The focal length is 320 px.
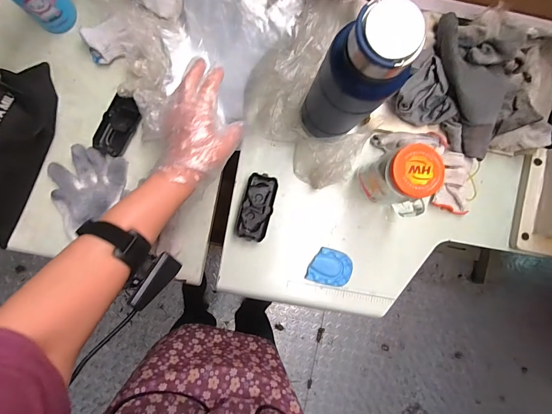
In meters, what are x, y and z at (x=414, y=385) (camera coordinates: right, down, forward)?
(0.591, 0.765, 1.398)

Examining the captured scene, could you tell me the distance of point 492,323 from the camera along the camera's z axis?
4.708 ft

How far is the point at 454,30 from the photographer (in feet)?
1.620

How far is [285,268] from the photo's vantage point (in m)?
0.556

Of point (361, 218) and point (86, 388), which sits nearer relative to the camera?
point (361, 218)

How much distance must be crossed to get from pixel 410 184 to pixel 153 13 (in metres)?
0.477

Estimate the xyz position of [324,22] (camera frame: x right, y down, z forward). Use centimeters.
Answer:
(7.4, -28.8, 50.1)

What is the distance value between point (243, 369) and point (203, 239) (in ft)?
0.948

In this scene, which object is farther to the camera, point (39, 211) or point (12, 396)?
point (39, 211)

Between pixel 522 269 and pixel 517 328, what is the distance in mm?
256

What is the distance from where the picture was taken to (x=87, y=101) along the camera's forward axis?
537 millimetres

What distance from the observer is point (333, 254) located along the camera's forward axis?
0.557 metres

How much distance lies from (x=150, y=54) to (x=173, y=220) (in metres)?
0.269

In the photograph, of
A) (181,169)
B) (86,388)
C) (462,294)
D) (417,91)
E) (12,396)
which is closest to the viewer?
(12,396)

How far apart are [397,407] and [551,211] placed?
46.67 inches

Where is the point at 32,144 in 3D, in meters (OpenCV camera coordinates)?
(-0.398, -0.102, 0.496)

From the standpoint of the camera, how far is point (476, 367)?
143.8 centimetres

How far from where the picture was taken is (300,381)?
1332 mm

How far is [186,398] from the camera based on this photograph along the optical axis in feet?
1.778

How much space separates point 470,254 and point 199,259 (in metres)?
1.316

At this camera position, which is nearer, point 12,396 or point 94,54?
point 12,396

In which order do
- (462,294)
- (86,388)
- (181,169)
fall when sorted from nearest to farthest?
(181,169)
(86,388)
(462,294)

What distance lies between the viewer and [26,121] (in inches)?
18.63
